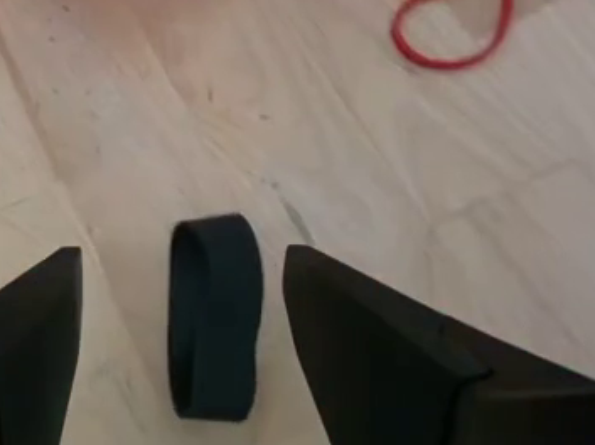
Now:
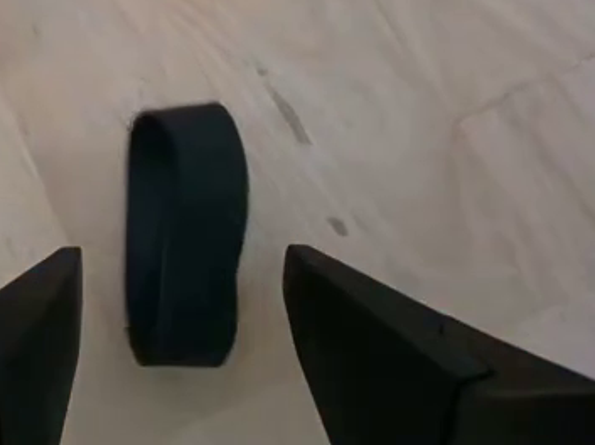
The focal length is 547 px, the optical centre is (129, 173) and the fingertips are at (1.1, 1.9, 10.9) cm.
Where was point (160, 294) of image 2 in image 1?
[197, 364]
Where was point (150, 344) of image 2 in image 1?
[188, 404]
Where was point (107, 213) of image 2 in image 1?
[154, 299]
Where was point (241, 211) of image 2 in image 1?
[257, 299]
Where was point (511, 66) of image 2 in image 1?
[474, 183]
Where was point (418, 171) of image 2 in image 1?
[402, 266]
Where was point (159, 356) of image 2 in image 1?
[194, 413]
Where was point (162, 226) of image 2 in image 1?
[197, 310]
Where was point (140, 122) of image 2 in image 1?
[178, 230]
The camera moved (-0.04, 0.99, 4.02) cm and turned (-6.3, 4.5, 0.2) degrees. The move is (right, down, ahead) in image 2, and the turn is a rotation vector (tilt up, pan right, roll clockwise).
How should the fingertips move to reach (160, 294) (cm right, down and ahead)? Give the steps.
Match in image 1: (197, 364)
Lens distortion: small
With the camera's turn undone = (197, 364) rotated by (6.3, -4.5, -0.2) degrees = (153, 298)
Parallax in x = 153 − 160 = -7 px, too small to triangulate
Estimated depth ≈ 11.0 cm
Right of the camera = (x − centre x) × depth ÷ focal length = (160 − 129) × 11.0 ÷ 547 = 0.6 cm
Down from the camera = (y − centre y) × depth ÷ focal length = (294 − 173) × 11.0 ÷ 547 = 2.4 cm
From the fingertips = (right, down, depth) − fingertips = (0.6, 2.4, 11.0) − (1.1, 1.9, 10.9) = (-0.5, 0.5, 0.1) cm
Between the fingers? yes
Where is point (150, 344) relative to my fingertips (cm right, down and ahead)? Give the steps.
Match in image 1: (188, 404)
Lens distortion: small, but the parallax is too slight for a reliable depth
Estimated depth ≈ 11.4 cm
Right of the camera = (x − centre x) × depth ÷ focal length = (150 − 129) × 11.4 ÷ 547 = 0.4 cm
Down from the camera = (y − centre y) × depth ÷ focal length = (344 − 173) × 11.4 ÷ 547 = 3.6 cm
From the fingertips = (right, down, depth) − fingertips = (0.4, 3.6, 11.4) − (1.1, 1.9, 10.9) = (-0.7, 1.7, 0.5) cm
Between the fingers? maybe
